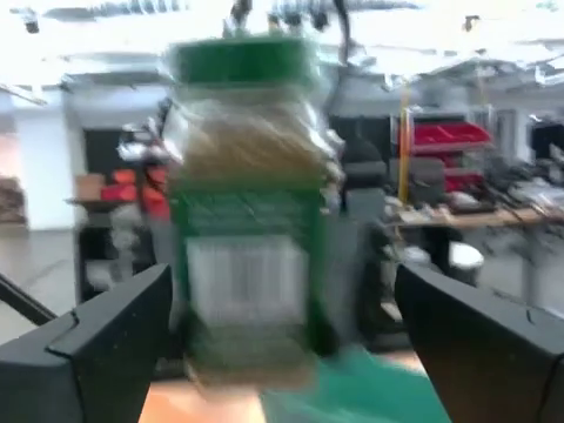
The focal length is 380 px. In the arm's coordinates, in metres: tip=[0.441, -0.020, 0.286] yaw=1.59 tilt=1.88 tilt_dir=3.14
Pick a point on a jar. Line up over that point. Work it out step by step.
Jar: at (244, 236)
Going straight down, the gripper lands at: (282, 277)
Gap right in the picture ≈ -0.010 m
Gap up in the picture ≈ 0.000 m
Picture right, in the arm's axes = (cos(yaw), sin(yaw)) = (cos(1.59), sin(1.59)) = (-0.019, 1.000)
Picture up, in the arm's axes = (-sin(yaw), cos(yaw)) = (-1.000, -0.019)
Move = gap right × picture right + gap up × picture up = -0.010 × (-0.019, 1.000) + 0.000 × (-1.000, -0.019) = (0.000, -0.010) m
Goal = tip + move = (0.441, -0.020) + (0.000, -0.010) = (0.441, -0.030) m
Length of the move = √(0.000² + (-0.010)²) = 0.010 m
Lined up before moving (within 0.02 m)? 0.010 < 0.02, so yes
